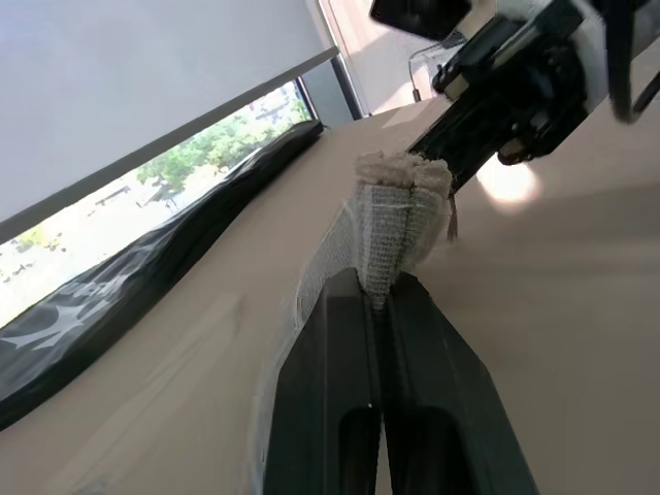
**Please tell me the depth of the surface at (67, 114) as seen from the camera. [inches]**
Its depth is about 28.8 in.

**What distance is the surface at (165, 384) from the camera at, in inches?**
I'd say 11.1 in.

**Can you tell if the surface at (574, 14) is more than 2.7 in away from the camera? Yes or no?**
Yes

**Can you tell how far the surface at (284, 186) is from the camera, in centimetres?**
It's roughly 57.5 cm from the lens.

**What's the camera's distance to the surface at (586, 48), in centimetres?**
Its depth is about 16.2 cm.

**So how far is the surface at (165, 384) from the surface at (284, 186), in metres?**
I'd say 0.351 m.

